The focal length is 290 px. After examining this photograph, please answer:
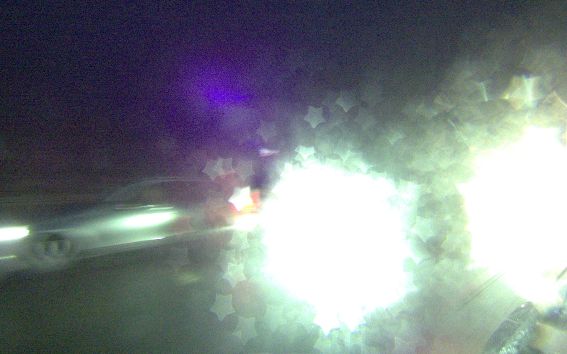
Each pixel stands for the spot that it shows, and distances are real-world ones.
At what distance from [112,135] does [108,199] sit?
43.9 m

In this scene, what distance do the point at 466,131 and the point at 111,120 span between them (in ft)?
269

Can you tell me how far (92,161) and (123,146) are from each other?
497cm

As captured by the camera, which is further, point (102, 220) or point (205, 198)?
point (205, 198)

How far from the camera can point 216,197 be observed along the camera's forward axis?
623cm

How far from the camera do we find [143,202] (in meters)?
5.24

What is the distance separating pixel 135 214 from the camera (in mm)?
5053

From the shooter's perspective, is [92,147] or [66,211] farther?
[92,147]

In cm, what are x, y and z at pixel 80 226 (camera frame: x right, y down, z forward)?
(-311, 79, 458)

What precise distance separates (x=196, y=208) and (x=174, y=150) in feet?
86.7

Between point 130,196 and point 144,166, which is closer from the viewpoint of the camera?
point 130,196

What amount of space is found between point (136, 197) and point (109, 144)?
46716 millimetres

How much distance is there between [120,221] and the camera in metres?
4.91

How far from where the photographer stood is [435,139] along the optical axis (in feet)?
197

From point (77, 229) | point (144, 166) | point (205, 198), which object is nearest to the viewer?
point (77, 229)

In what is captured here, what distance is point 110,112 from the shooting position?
43.3 meters

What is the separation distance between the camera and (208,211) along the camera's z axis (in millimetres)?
5954

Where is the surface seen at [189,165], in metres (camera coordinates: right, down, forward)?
(-9.88, -0.80, 32.00)

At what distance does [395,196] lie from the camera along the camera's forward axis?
431cm

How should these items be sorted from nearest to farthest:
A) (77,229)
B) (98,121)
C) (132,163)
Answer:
(77,229), (98,121), (132,163)

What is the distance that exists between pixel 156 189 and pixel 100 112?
1869 inches

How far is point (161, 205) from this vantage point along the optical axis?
5.28m

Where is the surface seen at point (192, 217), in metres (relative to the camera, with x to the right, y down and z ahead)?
(-1.71, 0.82, 5.71)
